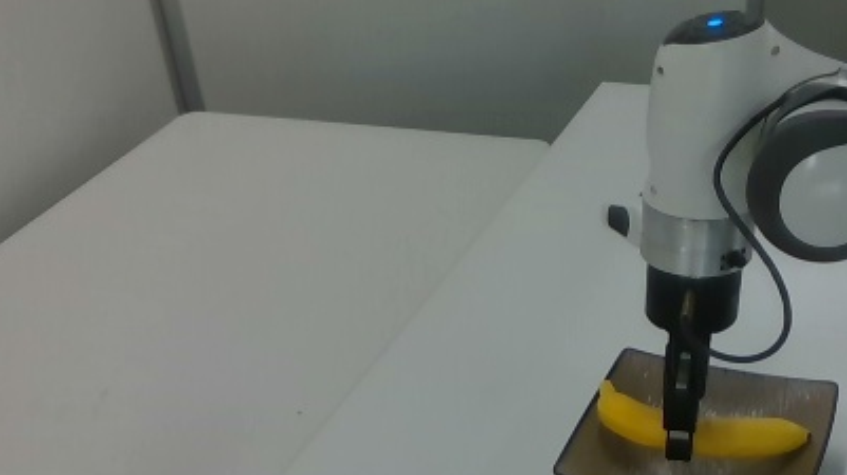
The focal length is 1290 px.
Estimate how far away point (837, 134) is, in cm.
82.0
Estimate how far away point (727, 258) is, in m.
0.96
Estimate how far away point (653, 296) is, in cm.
100.8
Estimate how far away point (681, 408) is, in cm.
101.8
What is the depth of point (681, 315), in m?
1.00
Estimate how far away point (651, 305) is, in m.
1.01
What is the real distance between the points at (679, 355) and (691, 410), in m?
0.04
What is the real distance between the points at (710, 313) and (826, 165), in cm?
19.8
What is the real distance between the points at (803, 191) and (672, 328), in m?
0.20
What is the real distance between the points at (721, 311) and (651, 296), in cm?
5.6
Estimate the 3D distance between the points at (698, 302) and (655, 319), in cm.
4.1
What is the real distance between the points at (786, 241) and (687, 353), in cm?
17.5
